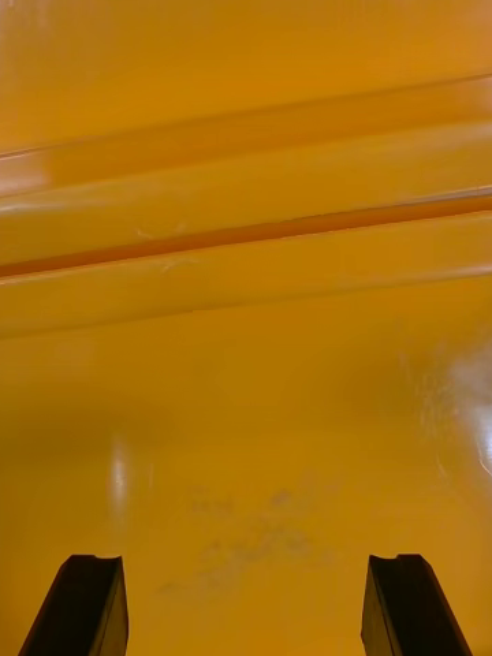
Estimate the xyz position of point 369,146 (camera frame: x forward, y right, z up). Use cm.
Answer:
(11.3, 2.6, 3.8)

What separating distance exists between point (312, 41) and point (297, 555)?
20.9cm

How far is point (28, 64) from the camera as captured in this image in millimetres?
163

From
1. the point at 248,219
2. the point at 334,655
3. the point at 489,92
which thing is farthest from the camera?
the point at 334,655

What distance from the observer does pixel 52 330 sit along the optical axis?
13.0 centimetres

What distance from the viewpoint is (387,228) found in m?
0.119

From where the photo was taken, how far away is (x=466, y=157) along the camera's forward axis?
114 millimetres

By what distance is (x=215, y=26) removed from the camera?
159mm

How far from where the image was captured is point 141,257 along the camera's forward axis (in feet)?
0.401

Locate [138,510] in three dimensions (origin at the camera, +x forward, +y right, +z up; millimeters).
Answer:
(235, -46, -79)

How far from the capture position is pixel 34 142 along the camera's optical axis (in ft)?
0.565

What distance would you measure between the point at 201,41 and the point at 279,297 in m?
0.090

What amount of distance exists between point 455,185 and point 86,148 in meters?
0.114

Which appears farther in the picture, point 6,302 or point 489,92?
point 489,92

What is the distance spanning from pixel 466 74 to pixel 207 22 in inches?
3.24

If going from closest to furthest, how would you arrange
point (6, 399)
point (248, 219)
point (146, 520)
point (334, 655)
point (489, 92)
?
point (248, 219)
point (489, 92)
point (6, 399)
point (146, 520)
point (334, 655)

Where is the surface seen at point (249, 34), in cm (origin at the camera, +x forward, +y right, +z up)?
(16.0, 0.1, 8.9)

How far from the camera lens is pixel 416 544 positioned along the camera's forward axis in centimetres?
24.6

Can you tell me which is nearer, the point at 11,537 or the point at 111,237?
the point at 111,237

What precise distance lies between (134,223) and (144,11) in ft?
0.265

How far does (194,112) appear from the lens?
0.554ft

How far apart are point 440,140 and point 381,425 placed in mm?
134
